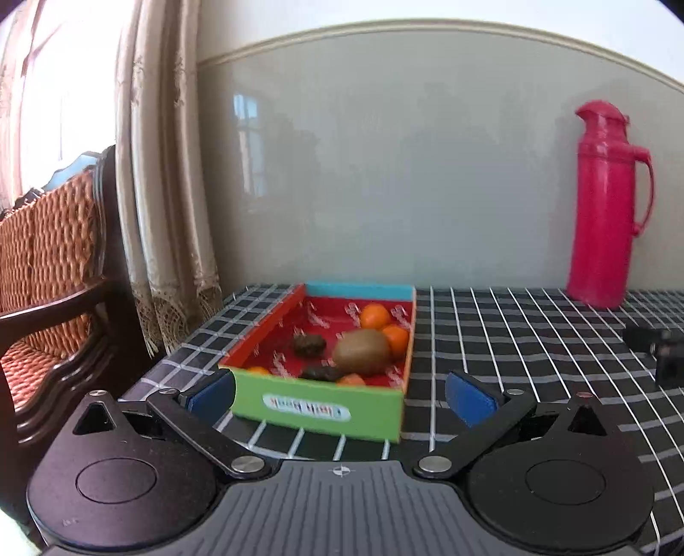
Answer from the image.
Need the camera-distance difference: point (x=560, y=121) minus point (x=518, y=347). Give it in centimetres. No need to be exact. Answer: Looks like 8 cm.
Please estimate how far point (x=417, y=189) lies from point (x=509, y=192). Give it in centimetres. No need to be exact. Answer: I'd say 19 cm.
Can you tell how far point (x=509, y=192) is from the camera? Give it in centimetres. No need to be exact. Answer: 55 cm from the camera.
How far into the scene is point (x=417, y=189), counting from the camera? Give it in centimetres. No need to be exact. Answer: The camera is 59 cm from point (x=417, y=189).
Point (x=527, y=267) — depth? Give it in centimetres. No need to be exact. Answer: 58 cm, roughly.
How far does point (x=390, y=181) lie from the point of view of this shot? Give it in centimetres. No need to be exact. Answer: It's 60 cm away.
